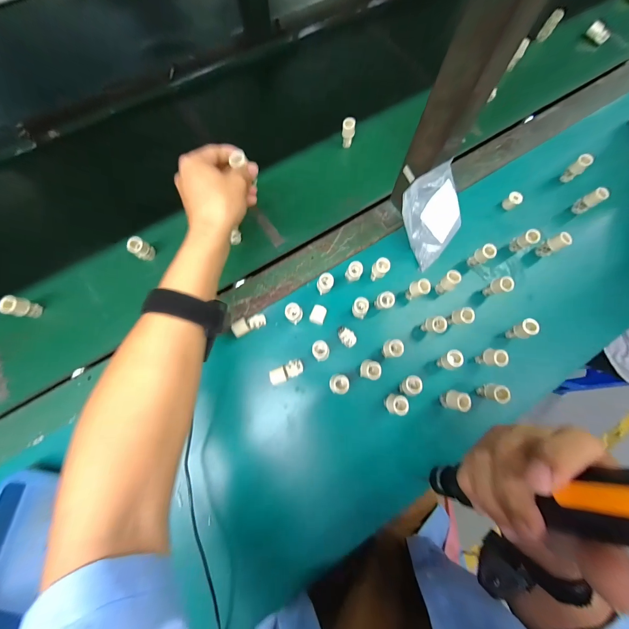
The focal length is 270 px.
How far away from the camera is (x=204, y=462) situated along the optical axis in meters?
0.337

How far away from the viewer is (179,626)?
0.150m

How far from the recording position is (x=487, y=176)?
1.462ft

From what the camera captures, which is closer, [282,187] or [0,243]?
[282,187]

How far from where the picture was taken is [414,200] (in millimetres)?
344

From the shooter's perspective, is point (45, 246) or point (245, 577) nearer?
point (245, 577)

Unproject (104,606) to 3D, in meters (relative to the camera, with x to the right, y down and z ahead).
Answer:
(-0.105, 0.146, 0.134)

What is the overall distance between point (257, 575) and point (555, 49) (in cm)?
104.6

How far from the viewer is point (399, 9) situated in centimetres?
55.9

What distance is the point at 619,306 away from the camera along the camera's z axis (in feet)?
1.222

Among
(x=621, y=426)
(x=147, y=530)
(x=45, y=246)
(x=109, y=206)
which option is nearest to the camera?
(x=147, y=530)

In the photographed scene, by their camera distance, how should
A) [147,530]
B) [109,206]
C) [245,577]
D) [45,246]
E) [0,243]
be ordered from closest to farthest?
[147,530]
[245,577]
[0,243]
[45,246]
[109,206]

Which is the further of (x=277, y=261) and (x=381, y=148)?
(x=381, y=148)

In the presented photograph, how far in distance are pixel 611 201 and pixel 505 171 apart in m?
0.160

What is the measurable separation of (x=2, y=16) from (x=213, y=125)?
0.371 metres

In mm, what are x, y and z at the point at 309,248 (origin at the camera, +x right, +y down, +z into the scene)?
(-7, -100, 406)

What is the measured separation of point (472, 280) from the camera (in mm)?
400

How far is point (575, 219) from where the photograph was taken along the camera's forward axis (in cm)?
42.7

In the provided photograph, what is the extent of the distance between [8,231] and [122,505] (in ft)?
2.342

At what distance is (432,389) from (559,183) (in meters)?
0.408

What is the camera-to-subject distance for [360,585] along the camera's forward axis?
30.5 cm

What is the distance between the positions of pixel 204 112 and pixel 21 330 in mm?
519

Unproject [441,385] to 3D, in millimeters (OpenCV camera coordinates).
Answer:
(170, 95, 360)
